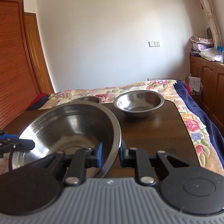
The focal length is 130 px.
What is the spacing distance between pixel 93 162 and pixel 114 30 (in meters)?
1.807

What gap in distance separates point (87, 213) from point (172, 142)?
18.3cm

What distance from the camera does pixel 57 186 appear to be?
4.9cm

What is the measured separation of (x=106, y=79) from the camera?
6.078ft

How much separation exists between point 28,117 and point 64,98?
789 millimetres

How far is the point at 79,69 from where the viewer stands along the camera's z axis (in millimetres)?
1814

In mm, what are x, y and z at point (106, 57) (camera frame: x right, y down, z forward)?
(-74, -791, 1679)

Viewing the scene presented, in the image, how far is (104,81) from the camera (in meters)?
1.872

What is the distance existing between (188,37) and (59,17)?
1965 mm

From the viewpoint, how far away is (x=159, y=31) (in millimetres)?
1373

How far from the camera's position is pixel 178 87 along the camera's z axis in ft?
2.992

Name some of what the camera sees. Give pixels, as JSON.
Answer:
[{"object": "slatted wooden wardrobe", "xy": [1, 69]}]

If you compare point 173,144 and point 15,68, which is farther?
point 15,68

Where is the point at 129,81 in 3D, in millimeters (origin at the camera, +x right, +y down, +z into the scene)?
(261, -459, 1821)

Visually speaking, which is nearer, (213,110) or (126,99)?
(126,99)

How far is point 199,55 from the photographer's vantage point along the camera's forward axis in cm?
118.5

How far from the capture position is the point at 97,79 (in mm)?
1871

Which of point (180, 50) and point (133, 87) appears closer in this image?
point (133, 87)
